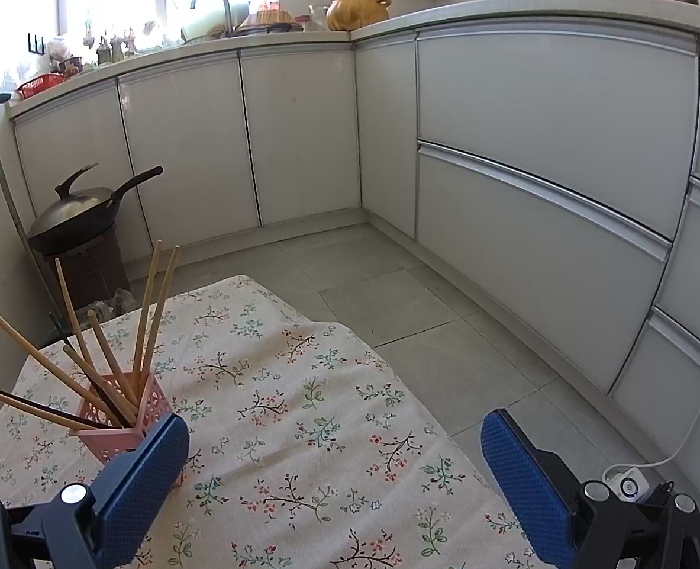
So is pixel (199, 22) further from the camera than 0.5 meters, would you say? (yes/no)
Yes

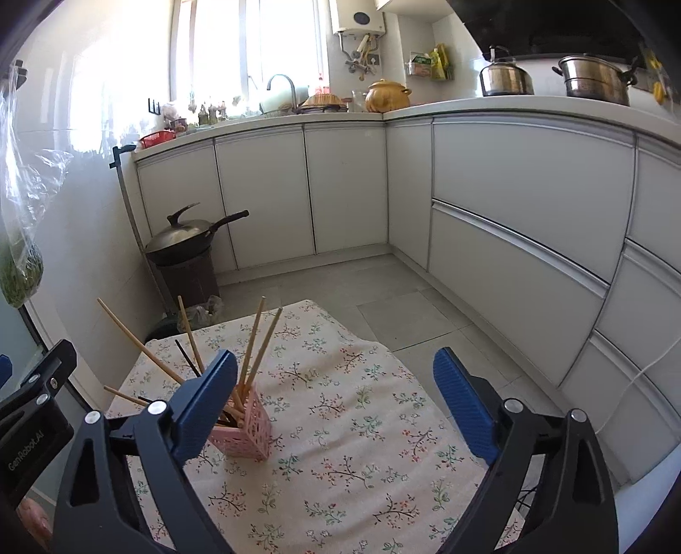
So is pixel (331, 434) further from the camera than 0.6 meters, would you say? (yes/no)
No

